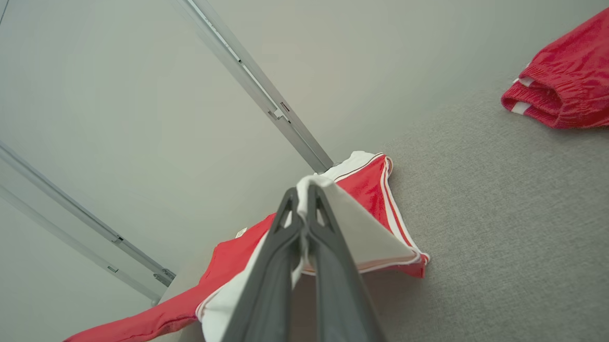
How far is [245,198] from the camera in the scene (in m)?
0.965

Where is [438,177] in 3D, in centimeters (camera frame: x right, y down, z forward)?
(15.5, 0.8, 30.4)

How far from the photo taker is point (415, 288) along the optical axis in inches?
8.84

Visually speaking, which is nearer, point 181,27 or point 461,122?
point 461,122

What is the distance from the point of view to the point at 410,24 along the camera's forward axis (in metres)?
0.638

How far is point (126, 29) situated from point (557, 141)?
937 millimetres

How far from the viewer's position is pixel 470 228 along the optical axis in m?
0.233

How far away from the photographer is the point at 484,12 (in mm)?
608

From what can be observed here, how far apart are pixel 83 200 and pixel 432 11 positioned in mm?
1421

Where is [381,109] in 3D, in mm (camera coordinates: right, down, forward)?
(221, -176, 750)

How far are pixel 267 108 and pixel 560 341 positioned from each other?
29.49 inches

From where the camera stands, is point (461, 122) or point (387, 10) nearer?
point (461, 122)

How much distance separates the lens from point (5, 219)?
2.686 feet

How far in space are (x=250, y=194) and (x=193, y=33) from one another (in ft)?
1.803

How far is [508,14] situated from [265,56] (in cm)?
60.2

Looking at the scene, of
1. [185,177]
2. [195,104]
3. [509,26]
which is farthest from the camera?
[185,177]

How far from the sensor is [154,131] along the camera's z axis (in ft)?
2.786

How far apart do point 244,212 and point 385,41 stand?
0.749 metres

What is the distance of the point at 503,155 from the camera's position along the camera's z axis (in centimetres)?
27.0

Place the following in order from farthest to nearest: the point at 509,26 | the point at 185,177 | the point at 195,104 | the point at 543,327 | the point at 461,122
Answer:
the point at 185,177 → the point at 195,104 → the point at 509,26 → the point at 461,122 → the point at 543,327

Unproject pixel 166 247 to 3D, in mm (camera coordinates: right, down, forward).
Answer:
(-639, 354, 1152)

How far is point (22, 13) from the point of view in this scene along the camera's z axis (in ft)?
2.223

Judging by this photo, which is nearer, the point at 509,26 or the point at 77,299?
the point at 509,26
